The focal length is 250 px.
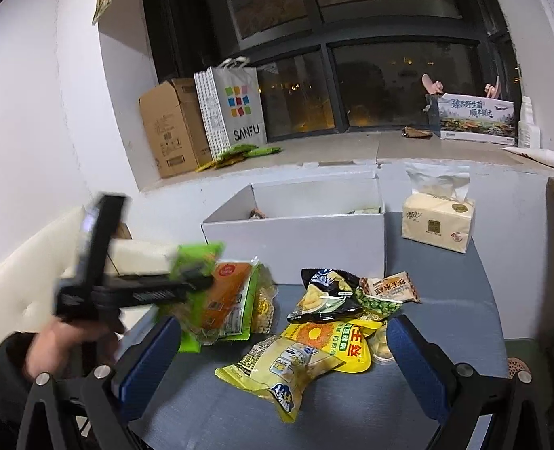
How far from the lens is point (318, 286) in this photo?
0.294 metres

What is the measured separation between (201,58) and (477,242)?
58.68 inches

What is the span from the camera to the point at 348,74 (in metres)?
0.881

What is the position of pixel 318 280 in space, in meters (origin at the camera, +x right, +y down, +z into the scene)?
(0.052, 0.069, 0.304)

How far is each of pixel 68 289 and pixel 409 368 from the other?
229 millimetres

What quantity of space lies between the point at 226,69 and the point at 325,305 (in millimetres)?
969

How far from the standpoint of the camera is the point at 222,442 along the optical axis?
0.572 ft

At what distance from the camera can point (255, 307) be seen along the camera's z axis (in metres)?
0.327

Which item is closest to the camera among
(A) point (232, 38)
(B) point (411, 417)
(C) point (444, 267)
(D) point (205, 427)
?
(B) point (411, 417)

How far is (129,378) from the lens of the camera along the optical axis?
59 mm

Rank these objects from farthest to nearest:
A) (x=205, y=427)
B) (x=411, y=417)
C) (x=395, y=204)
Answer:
(x=395, y=204) → (x=205, y=427) → (x=411, y=417)

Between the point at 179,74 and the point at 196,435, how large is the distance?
1.450 m

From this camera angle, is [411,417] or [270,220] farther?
[270,220]

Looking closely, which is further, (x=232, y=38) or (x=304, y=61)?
(x=232, y=38)

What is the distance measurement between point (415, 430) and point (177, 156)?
104.7 cm

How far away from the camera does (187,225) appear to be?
0.872 metres

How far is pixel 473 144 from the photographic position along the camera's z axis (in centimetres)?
53.8

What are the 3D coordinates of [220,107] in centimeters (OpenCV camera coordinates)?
(-21.8, -45.7, 87.0)

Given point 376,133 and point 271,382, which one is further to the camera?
point 376,133

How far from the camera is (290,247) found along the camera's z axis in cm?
35.3

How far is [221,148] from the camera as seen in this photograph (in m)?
0.949

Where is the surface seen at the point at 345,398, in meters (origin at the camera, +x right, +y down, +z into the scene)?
(0.069, 0.174, 0.199)

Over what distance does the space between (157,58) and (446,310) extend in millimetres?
1411
